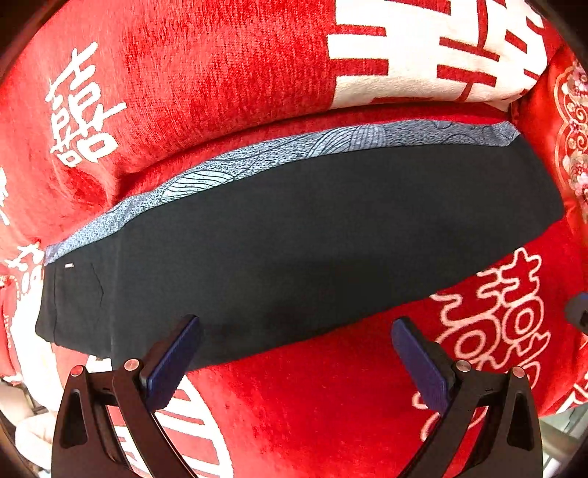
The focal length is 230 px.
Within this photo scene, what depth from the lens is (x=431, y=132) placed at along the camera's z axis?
6.85 inches

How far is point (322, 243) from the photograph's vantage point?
0.174m

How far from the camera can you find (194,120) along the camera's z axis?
165 millimetres

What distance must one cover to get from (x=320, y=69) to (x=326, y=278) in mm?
172

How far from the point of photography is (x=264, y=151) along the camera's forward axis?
0.193 m

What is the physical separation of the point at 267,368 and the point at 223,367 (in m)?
0.038

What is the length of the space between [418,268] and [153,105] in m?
0.260

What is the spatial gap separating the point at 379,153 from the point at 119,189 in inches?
12.30

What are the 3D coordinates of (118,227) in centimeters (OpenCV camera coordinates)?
(-22.8, -3.0, 22.7)

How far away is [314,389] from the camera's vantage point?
0.149 meters

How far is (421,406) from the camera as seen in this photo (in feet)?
0.425

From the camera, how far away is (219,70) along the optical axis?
5.09 inches

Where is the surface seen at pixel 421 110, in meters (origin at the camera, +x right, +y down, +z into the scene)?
(0.155, -0.171, 0.204)

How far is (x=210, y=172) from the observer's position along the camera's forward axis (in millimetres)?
198

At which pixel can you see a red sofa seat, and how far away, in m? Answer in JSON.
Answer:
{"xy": [312, 397], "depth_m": 0.148}
